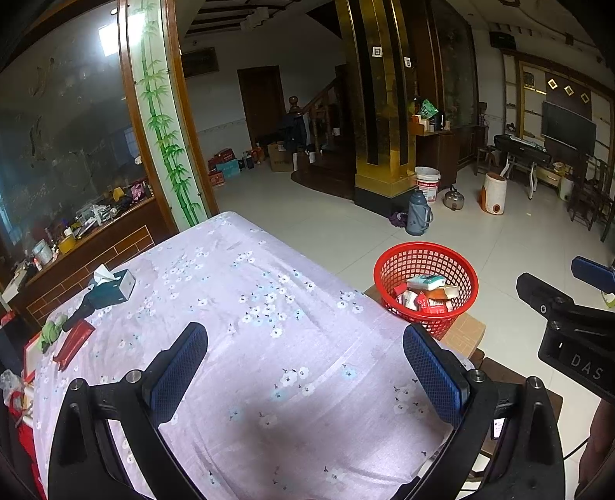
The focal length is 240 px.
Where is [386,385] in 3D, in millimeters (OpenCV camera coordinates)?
(107, 181, 273)

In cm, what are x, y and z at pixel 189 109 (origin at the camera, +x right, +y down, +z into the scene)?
(-57.5, -69.3, 92.5)

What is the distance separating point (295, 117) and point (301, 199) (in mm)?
1126

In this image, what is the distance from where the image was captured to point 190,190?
122.7cm

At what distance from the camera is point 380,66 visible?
1.396 metres

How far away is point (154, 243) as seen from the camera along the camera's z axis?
1062 mm

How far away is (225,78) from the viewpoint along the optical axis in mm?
3619

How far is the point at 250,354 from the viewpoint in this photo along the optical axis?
13.93 inches

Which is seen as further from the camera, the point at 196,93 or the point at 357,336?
the point at 196,93

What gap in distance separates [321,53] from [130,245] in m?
5.860

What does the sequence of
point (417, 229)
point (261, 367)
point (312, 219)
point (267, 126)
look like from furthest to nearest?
point (267, 126) > point (312, 219) > point (417, 229) > point (261, 367)

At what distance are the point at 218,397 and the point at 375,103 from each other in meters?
2.097

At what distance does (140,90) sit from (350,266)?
172.7 cm

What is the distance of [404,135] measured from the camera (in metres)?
1.845

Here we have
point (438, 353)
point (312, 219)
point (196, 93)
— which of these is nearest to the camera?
point (438, 353)

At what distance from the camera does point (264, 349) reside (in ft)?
1.180

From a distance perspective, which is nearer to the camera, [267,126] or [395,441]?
[395,441]

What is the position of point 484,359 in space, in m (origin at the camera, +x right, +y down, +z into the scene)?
(0.514, 0.311, 0.498)

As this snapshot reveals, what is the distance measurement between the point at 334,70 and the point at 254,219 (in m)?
4.528

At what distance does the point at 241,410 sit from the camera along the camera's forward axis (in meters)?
0.273

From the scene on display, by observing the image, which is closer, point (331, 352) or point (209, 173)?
point (331, 352)

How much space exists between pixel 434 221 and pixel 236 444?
7.321 feet

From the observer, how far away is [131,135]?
2.721 ft
